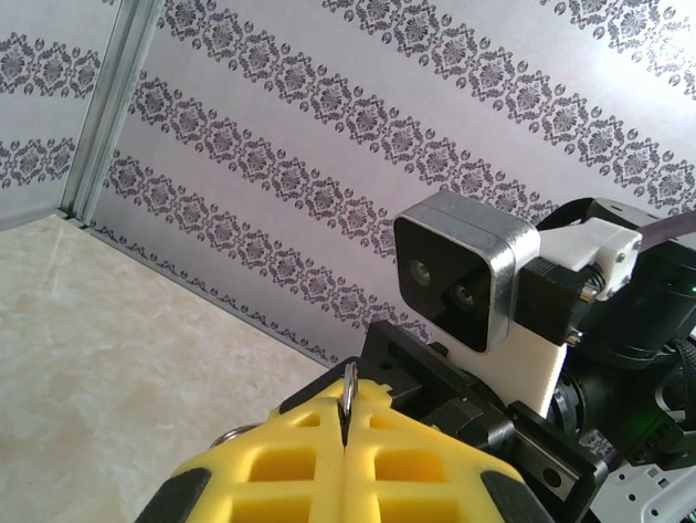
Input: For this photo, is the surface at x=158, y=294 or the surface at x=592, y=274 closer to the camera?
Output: surface at x=592, y=274
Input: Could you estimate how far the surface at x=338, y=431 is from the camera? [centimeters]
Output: 7.6
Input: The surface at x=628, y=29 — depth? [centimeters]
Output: 55.7
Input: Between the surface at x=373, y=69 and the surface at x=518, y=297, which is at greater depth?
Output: surface at x=373, y=69
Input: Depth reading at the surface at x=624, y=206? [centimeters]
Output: 21.2
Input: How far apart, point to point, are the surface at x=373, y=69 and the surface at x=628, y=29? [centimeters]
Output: 32.7
